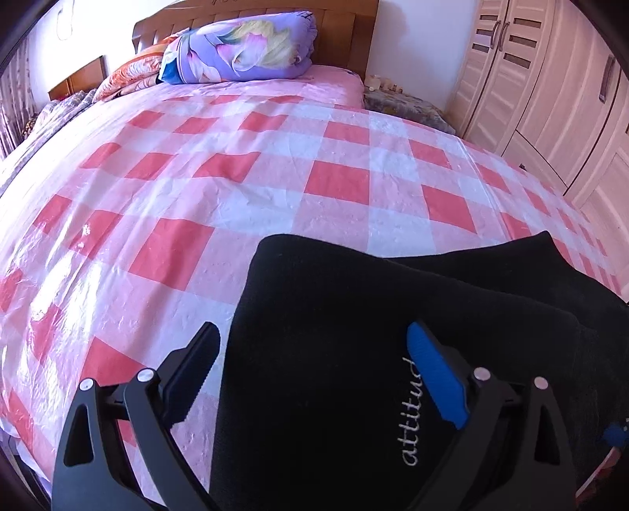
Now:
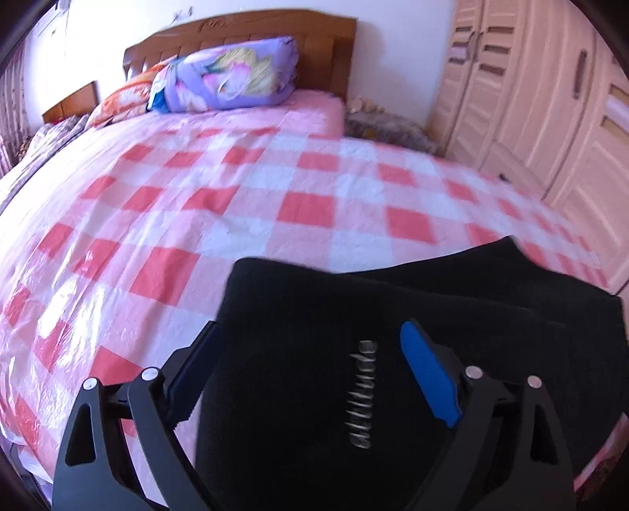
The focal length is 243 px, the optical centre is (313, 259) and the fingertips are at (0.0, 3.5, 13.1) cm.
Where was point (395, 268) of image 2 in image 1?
[437, 256]
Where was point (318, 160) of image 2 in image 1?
[346, 131]
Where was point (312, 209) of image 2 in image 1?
[344, 182]
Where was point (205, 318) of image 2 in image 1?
[221, 306]
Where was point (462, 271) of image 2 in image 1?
[502, 265]
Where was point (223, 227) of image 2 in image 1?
[243, 196]
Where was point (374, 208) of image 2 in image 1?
[411, 187]
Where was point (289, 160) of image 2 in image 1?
[314, 128]
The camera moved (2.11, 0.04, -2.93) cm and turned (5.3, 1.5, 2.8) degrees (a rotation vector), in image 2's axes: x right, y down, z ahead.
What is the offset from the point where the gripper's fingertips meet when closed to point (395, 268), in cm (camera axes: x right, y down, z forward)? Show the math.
In image 1: (437, 256)
Lens distortion: too large to triangulate
Depth ≈ 18.8 cm
Right of the camera ≈ 6.6 cm
Down from the camera ≈ 0.7 cm
Offset = (right, down, depth) − fingertips = (6.6, 0.7, 18.8) − (0.0, 3.5, 13.1) = (6.6, -2.8, 5.7) cm
Between the fingers? no
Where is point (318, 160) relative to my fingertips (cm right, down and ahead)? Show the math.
In image 1: (346, 131)
Lens distortion: too large to triangulate
Depth ≈ 32.3 cm
Right of the camera ≈ 0.7 cm
Down from the camera ≈ -14.0 cm
Offset = (right, down, depth) − fingertips = (0.7, -14.0, 32.3) − (0.0, 3.5, 13.1) = (0.7, -17.5, 19.2) cm
Between the fingers? no
